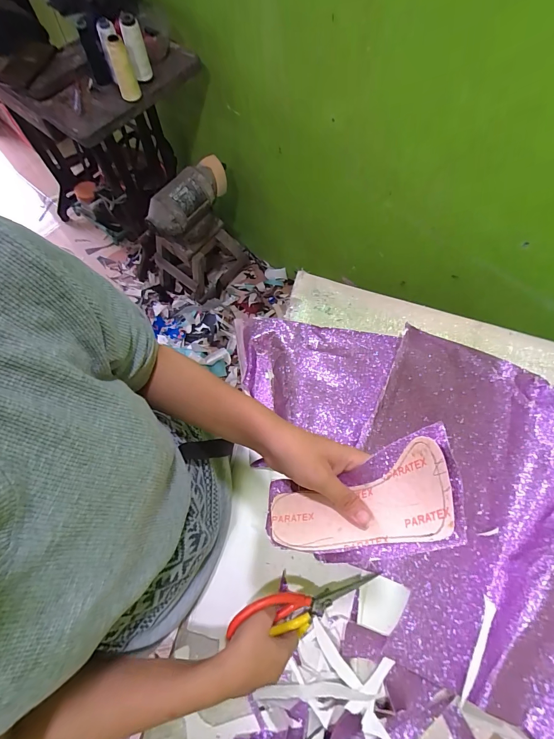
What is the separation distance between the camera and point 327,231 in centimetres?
145.9

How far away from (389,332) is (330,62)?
648mm

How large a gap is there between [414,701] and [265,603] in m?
0.227

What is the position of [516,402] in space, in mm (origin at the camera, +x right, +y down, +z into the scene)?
(387, 53, 555)

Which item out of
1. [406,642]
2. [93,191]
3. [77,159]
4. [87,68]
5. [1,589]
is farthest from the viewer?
[77,159]

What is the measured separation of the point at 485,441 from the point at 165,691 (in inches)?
20.66

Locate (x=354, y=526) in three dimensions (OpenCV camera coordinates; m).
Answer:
(0.067, 0.134, 0.294)

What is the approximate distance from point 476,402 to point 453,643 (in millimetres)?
337

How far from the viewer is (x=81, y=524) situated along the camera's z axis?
0.227 meters

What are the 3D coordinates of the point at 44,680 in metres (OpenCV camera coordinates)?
(-0.142, 0.190, 0.210)

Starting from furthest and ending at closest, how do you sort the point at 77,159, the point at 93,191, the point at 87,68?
1. the point at 77,159
2. the point at 93,191
3. the point at 87,68

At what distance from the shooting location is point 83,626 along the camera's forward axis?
0.227m

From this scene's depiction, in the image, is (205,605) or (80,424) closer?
(80,424)

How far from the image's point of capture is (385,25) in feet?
2.151

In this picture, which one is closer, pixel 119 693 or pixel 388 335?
pixel 119 693

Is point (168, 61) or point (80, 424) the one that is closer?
point (80, 424)

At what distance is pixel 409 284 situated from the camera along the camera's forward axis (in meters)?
1.032

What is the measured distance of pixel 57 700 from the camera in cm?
32.4

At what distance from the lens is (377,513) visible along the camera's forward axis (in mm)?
291

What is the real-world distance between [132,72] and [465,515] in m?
1.166

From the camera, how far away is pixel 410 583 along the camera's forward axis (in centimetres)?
47.8

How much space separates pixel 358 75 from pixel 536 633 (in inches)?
42.79

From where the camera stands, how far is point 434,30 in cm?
67.3
